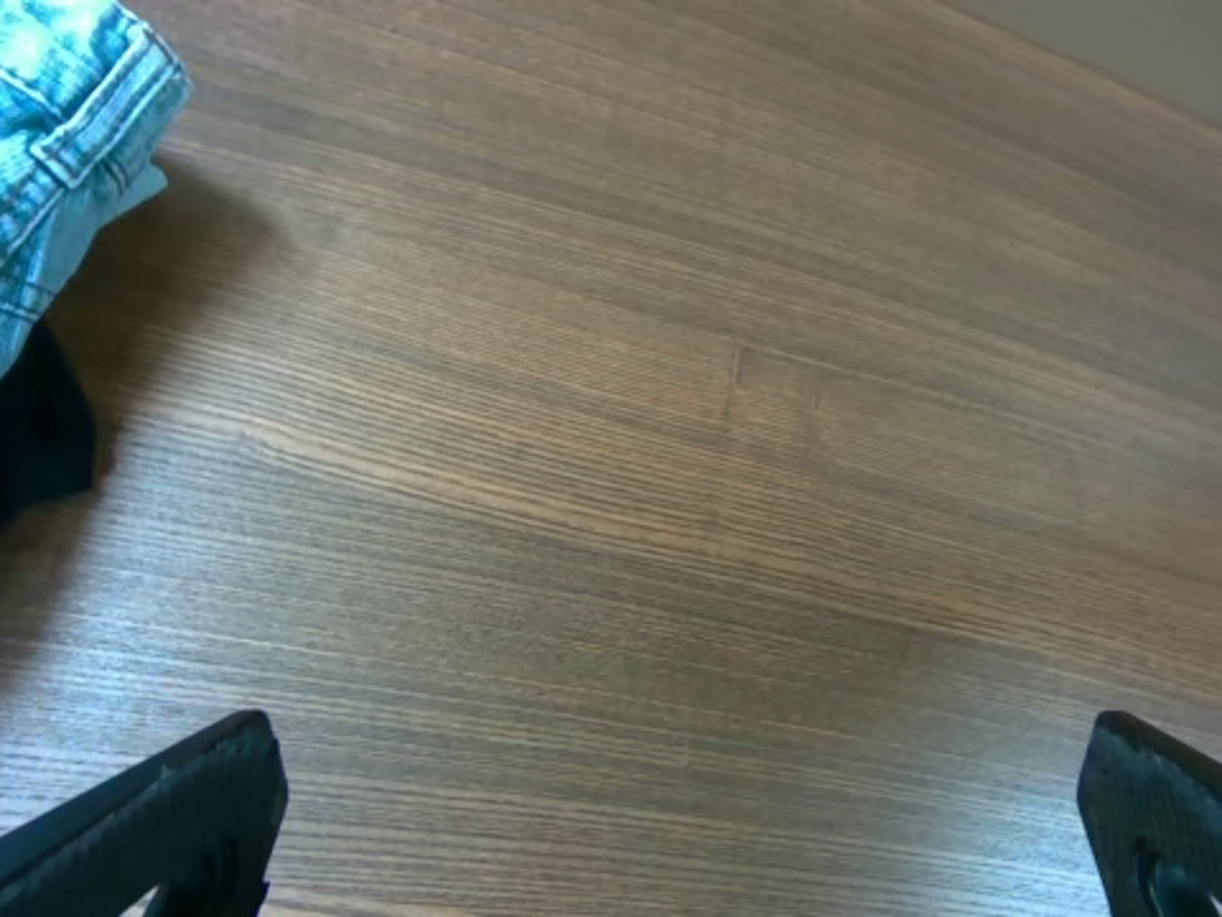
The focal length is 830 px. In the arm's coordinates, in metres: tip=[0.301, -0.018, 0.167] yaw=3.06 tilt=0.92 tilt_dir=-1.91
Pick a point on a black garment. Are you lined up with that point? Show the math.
Black garment: pixel (16, 459)
Spot straight below the gripper: (501, 800)
Gap right in the image ~ -0.142 m
Gap up in the image ~ 0.083 m
Image right, in the arm's axes = (cos(yaw), sin(yaw)) = (cos(3.06), sin(3.06)) = (-0.997, 0.082)
Image up, in the arm's axes = (-sin(yaw), cos(yaw)) = (-0.082, -0.997)
Move = gap right * image right + gap up * image up = -0.142 * (-0.997, 0.082) + 0.083 * (-0.082, -0.997) = (0.135, -0.094) m
Goal = tip + move = (0.301, -0.018) + (0.135, -0.094) = (0.436, -0.112) m
Length of the move = sqrt(0.135**2 + (-0.094)**2) = 0.165 m
Lined up (within 0.02 m)? 0.165 >= 0.02, so no
